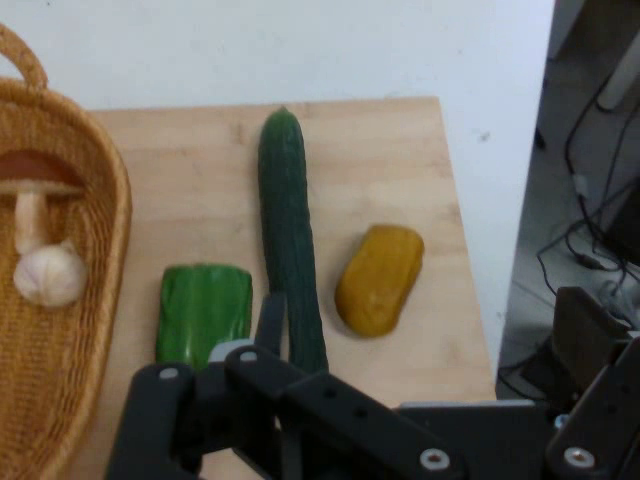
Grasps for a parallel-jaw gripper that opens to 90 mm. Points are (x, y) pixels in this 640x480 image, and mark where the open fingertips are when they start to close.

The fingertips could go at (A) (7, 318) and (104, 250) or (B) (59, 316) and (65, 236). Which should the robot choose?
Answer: B

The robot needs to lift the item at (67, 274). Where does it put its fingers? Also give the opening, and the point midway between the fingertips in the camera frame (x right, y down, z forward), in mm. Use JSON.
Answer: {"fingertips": [[14, 312], [95, 250]], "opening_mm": 71, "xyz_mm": [-199, 31, 459]}

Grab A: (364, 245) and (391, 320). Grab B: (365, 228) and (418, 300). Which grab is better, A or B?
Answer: B

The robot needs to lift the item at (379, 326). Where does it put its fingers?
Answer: [[333, 265], [421, 302]]

